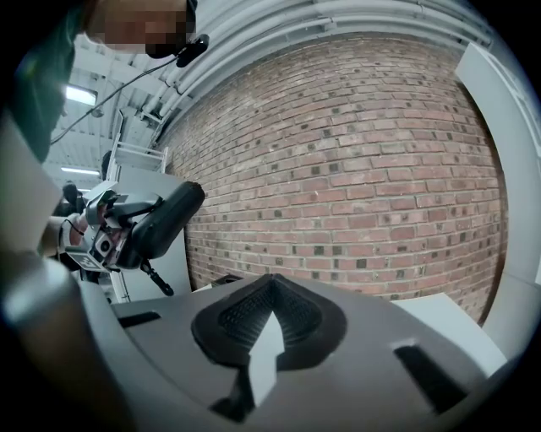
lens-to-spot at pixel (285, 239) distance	599 millimeters
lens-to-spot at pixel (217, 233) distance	814 millimeters
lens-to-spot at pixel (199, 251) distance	921 millimeters
